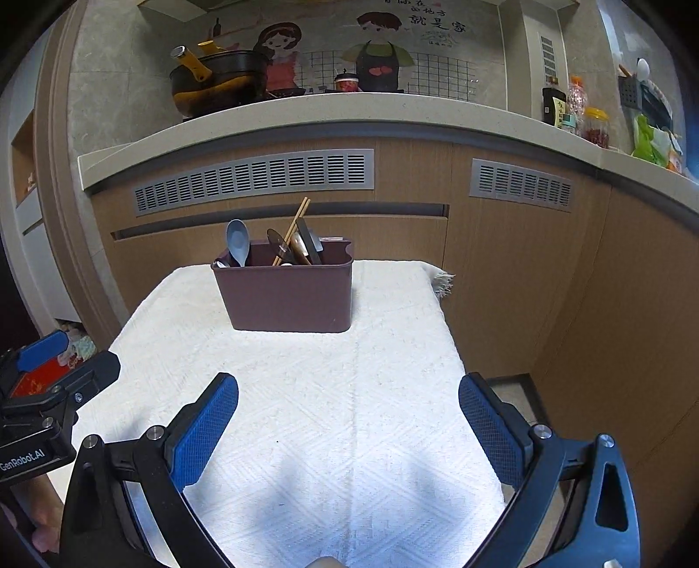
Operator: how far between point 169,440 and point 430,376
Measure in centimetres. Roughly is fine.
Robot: approximately 29 centimetres
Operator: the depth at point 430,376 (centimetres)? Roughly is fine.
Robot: approximately 30 centimetres
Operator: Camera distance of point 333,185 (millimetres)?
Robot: approximately 479 millimetres
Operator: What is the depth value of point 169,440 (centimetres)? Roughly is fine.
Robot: approximately 6 centimetres
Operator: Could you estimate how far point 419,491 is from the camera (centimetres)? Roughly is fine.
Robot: approximately 18 centimetres
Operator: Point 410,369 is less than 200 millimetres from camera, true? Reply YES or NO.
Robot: NO
